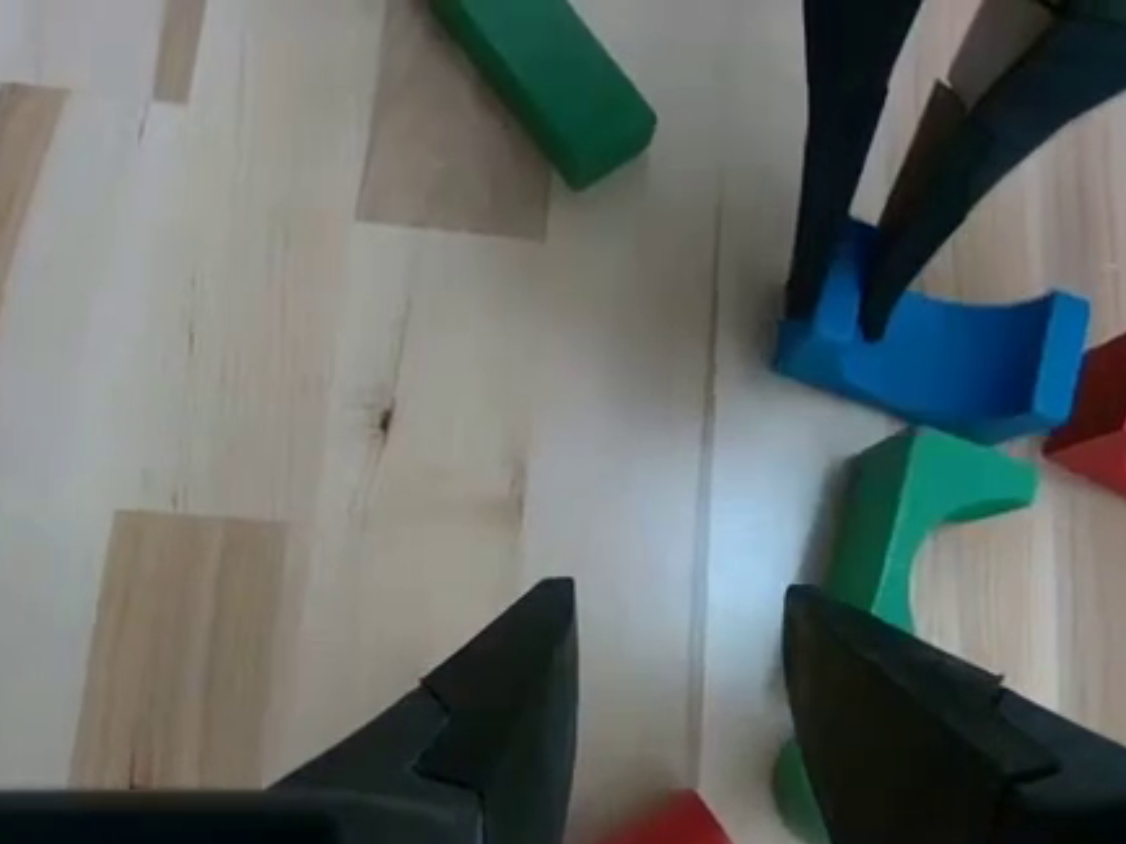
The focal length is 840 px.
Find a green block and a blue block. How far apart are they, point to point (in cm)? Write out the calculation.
Green block: at (569, 92), depth ≈ 20.0 cm
Blue block: at (966, 367), depth ≈ 19.8 cm
Offset across the image ≈ 11.5 cm
Depth offset = 20.0 − 19.8 = 0.2 cm
Distance = √(offset across the image² + depth offset²) = √(11.5² + 0.2²) = 11.5 cm
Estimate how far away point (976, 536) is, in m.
0.204
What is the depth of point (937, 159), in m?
0.159
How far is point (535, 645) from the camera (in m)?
0.084
